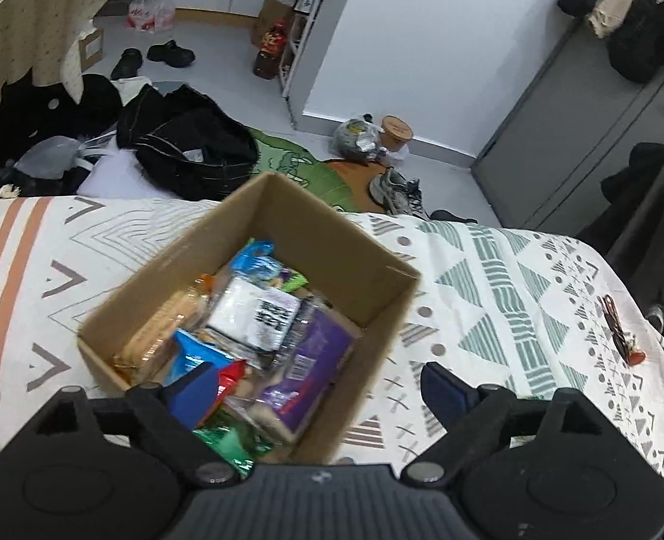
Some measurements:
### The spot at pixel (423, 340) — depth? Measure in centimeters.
Close to 34.9cm.

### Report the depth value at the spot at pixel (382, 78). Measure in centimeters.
Close to 119.1cm.

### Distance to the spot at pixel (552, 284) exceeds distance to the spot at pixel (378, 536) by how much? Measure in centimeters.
Depth difference is 45.4cm.

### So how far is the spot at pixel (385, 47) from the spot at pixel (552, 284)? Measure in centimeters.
Close to 100.6cm.

